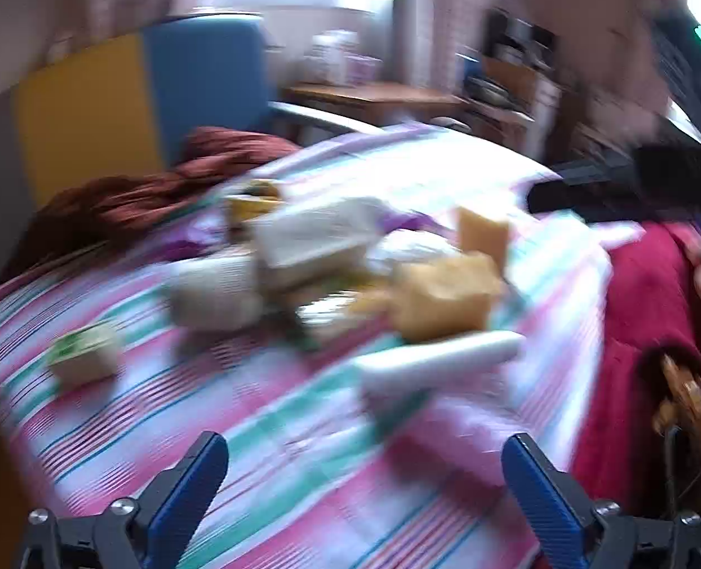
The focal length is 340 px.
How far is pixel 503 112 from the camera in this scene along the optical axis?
1518 millimetres

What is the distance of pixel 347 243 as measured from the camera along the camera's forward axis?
27.6 cm

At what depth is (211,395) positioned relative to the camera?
210mm

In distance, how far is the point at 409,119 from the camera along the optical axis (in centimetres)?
112.8

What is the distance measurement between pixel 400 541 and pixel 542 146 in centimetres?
264.5

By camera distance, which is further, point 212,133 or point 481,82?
point 481,82

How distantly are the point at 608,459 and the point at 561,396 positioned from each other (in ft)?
0.25

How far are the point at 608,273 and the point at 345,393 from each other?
1.231 feet

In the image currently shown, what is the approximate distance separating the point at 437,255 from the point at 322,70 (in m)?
1.25

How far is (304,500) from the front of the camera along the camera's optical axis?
0.16m

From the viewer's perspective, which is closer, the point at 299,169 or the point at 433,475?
the point at 433,475

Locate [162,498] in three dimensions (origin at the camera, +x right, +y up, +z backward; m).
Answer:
(-0.049, -0.052, -0.064)

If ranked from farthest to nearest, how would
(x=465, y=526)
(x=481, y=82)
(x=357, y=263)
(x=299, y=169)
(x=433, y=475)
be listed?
(x=481, y=82)
(x=299, y=169)
(x=357, y=263)
(x=433, y=475)
(x=465, y=526)

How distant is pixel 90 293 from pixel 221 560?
0.984 ft

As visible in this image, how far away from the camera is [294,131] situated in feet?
4.39

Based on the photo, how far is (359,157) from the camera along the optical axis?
569mm

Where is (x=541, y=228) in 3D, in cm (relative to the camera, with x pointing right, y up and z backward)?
(26.4, 8.8, -42.4)

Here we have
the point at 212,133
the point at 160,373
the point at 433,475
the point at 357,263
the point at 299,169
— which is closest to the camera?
the point at 433,475

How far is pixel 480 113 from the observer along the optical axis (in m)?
1.60

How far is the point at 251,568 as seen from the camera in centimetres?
12.6

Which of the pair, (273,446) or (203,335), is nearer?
(273,446)

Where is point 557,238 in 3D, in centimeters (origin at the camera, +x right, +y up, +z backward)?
(28.0, 7.3, -40.6)
